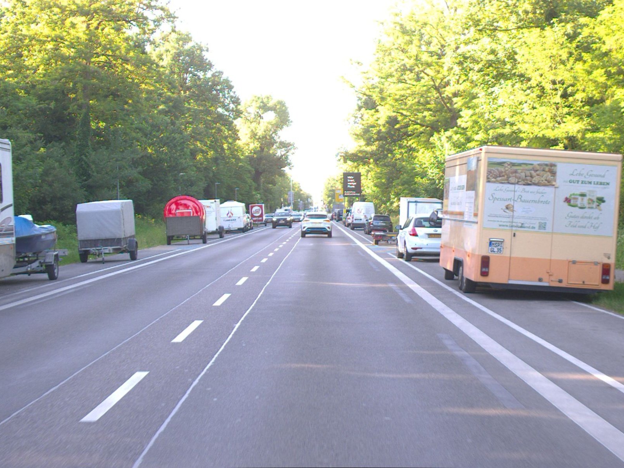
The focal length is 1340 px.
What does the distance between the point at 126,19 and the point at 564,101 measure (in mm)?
27426

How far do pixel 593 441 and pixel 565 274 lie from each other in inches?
588

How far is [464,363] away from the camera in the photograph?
526 inches

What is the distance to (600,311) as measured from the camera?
21.0 metres

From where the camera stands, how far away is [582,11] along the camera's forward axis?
60.0m

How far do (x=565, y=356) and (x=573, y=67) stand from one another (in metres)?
46.2

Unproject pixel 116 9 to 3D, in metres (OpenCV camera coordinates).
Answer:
(-10.59, -12.04, 72.42)

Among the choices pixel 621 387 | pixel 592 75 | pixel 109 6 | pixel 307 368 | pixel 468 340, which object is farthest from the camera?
pixel 109 6

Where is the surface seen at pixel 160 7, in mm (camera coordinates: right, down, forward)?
(-8283, -12329, 73371)

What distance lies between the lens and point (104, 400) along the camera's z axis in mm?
10826

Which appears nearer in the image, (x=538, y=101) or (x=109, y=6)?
(x=538, y=101)

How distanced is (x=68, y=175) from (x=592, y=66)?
27.9m

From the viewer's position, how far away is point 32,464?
8.09 m

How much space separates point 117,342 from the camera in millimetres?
15499

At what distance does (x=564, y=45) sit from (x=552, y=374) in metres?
46.0

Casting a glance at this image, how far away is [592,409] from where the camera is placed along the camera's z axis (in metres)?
10.4

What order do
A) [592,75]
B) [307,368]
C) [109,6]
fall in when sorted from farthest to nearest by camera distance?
[109,6] → [592,75] → [307,368]

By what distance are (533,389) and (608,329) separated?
6672 millimetres

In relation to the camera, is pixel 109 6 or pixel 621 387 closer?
pixel 621 387

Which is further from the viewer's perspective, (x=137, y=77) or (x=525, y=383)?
(x=137, y=77)

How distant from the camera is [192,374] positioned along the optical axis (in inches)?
489

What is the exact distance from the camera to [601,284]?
77.5 feet

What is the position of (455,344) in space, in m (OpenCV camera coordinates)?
(1.64, 1.25, 15.24)
